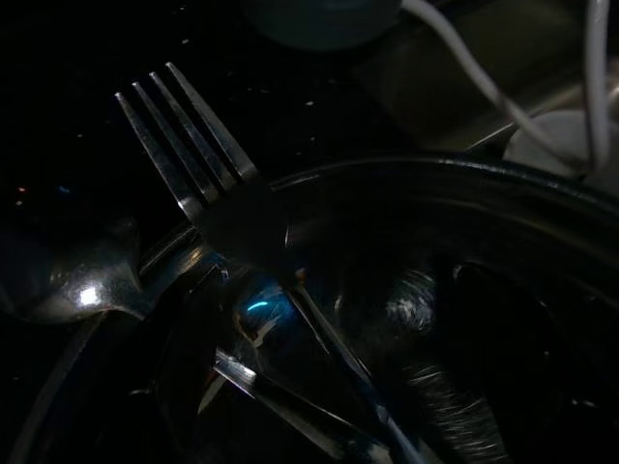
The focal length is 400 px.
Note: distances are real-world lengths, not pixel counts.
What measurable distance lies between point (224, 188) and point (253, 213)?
0.010 m

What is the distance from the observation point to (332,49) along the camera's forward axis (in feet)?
0.897

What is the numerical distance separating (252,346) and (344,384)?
0.027 m

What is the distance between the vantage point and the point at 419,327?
0.118 metres

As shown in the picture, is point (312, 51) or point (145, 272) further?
point (312, 51)

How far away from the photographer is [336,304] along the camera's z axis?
0.121 meters

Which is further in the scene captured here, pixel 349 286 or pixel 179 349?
pixel 349 286

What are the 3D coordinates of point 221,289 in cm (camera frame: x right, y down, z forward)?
(-2.3, 1.5, 10.3)

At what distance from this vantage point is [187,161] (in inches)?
4.01

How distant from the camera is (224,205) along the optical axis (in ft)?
0.319

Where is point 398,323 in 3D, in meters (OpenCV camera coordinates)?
(0.027, 0.028, 0.119)

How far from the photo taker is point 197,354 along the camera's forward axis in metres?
0.086

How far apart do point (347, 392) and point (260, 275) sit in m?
0.039

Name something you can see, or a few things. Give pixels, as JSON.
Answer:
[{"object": "fork", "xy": [189, 134]}, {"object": "spoon", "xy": [87, 289]}]

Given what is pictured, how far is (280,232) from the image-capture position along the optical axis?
0.098 meters

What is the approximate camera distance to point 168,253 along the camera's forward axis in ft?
0.400

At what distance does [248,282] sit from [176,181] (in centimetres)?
3.3

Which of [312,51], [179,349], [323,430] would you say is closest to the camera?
[179,349]
